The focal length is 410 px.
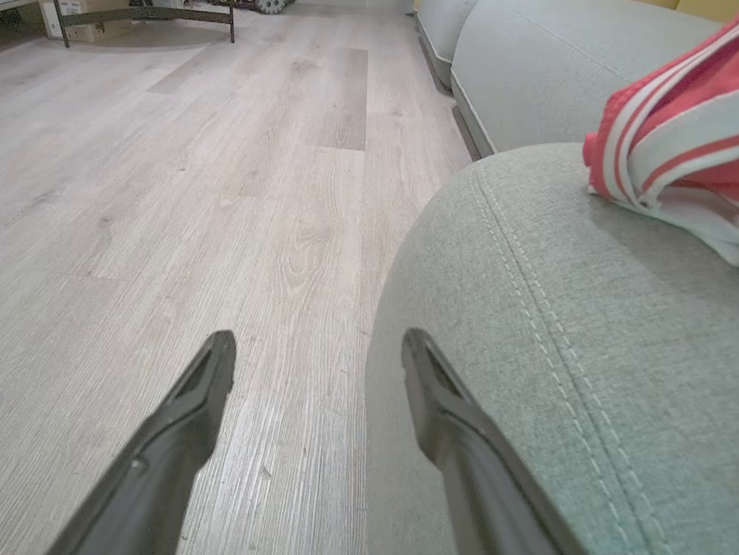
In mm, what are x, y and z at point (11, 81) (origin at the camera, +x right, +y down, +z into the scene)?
(-1228, -677, 1278)

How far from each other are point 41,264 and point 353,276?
1.744 ft

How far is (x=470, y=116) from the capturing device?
1136 millimetres

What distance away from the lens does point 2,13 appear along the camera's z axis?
1.83 metres

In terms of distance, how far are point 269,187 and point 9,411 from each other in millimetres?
637

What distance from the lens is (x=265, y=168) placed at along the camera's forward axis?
1.00m

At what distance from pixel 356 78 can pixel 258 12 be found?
1.50 meters

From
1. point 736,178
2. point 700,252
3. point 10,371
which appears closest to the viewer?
point 736,178

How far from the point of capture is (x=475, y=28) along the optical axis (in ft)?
4.04

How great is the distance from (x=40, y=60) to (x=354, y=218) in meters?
1.61

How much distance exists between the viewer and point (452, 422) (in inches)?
3.30

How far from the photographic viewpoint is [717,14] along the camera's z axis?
3.805 ft

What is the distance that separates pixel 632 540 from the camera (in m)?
0.13

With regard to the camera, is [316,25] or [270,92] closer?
[270,92]

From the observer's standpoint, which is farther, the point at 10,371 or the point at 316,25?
the point at 316,25

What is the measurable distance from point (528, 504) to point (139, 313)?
0.64 meters

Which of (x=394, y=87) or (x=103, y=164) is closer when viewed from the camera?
(x=103, y=164)

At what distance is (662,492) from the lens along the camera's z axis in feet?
0.44

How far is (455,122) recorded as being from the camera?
4.532ft

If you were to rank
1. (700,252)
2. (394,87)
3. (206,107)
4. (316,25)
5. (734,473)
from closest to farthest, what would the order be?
(734,473) < (700,252) < (206,107) < (394,87) < (316,25)

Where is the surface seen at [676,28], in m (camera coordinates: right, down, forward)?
(0.536, -0.436, 0.787)

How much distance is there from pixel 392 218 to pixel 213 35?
1.78 meters

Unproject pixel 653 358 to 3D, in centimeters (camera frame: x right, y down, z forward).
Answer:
(10.2, 3.0, 16.5)
